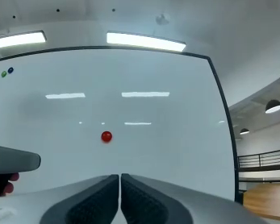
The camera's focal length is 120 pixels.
[INFO] range pixel (93, 59) to the red magnet at (106, 137) (inches): 11.5
[INFO] range pixel (132, 54) to pixel (78, 15) (inches): 85.1
[INFO] range pixel (41, 65) to pixel (44, 101) (inches): 6.7
[INFO] range pixel (222, 59) to pixel (31, 130) (inches): 141.5
[INFO] depth at the red magnet at (106, 137) (inches): 12.6
